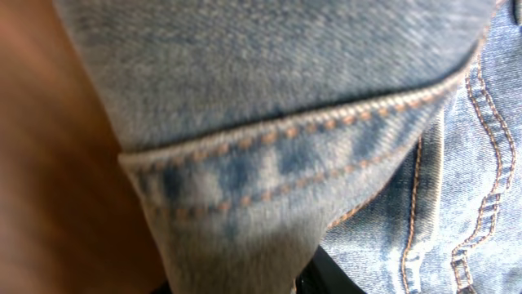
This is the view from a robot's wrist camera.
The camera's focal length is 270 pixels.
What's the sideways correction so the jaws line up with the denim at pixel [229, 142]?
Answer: Left by 0.007 m.
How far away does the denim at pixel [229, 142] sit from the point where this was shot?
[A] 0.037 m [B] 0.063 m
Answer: B
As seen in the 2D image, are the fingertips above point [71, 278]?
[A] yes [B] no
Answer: A
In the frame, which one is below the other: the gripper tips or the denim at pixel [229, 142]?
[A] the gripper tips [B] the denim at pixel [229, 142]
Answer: A
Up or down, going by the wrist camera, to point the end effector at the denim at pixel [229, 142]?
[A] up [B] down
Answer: A
